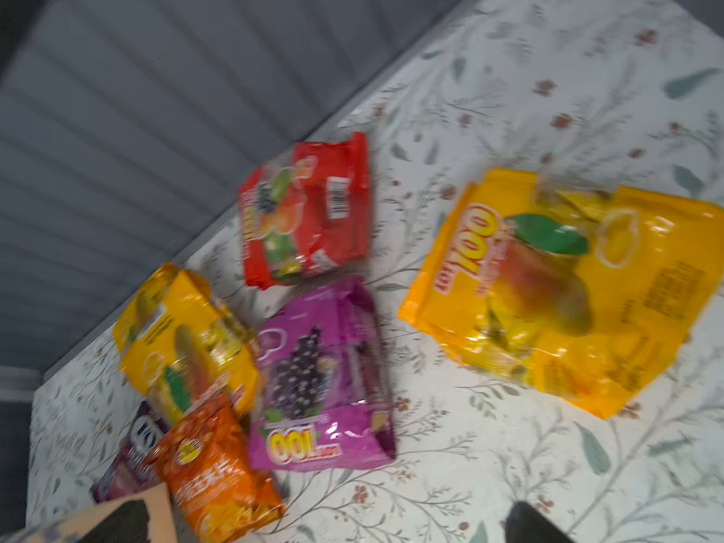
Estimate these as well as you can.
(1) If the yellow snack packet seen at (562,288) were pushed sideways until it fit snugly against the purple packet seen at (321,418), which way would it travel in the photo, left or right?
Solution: Left
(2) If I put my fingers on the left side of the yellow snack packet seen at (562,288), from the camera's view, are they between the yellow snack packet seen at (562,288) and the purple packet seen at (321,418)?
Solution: Yes
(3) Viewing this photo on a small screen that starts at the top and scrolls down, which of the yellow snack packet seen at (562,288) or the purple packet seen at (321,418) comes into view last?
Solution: The purple packet
